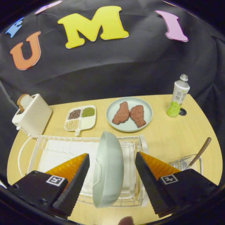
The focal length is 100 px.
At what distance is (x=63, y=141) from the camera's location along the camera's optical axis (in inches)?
14.97

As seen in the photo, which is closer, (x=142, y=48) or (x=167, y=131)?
(x=167, y=131)

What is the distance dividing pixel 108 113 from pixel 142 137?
0.827ft

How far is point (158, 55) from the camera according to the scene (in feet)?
1.489

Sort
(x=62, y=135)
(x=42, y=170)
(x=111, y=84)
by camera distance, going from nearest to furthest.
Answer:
(x=42, y=170), (x=62, y=135), (x=111, y=84)

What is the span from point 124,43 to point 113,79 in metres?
0.273

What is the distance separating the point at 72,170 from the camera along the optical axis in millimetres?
89

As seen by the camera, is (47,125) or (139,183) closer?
(139,183)

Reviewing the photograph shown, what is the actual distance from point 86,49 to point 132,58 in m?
0.271

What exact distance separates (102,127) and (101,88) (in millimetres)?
336

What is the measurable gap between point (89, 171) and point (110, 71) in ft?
1.921

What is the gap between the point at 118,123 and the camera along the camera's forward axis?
42.4 cm

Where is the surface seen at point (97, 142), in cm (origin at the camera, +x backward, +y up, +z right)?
(-36.5, -13.3, -5.5)

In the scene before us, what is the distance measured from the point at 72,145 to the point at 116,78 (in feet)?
1.615

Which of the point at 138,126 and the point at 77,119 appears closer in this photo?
the point at 138,126

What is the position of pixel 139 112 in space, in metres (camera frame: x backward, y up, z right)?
(-0.454, 0.000, 0.123)

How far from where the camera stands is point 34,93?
24.23 inches

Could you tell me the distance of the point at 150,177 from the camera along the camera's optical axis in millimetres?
74

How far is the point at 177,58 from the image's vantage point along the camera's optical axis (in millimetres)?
447

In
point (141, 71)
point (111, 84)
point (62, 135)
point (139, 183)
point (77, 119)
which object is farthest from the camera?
point (111, 84)

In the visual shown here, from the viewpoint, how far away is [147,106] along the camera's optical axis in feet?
1.545

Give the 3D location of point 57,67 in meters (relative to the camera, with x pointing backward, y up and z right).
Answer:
(-0.492, 0.325, -0.338)

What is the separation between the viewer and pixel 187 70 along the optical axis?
0.498 meters
